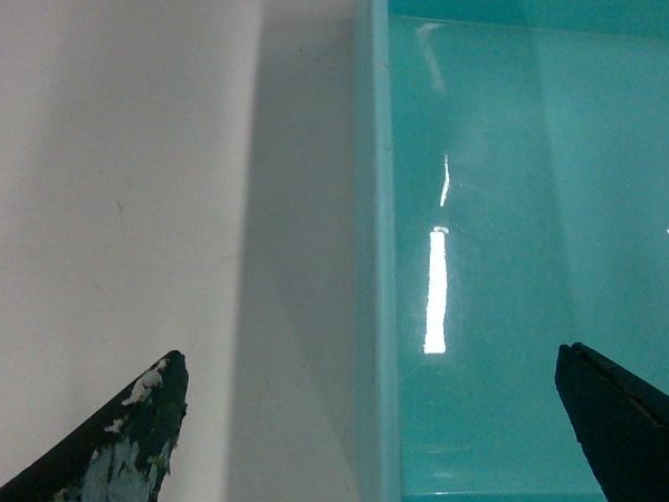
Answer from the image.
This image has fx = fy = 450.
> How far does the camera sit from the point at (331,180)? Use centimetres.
About 20.6 cm.
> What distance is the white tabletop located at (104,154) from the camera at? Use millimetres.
About 188 mm from the camera.
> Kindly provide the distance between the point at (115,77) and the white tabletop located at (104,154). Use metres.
roughly 0.043 m
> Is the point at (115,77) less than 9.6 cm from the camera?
no
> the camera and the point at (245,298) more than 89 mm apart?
yes
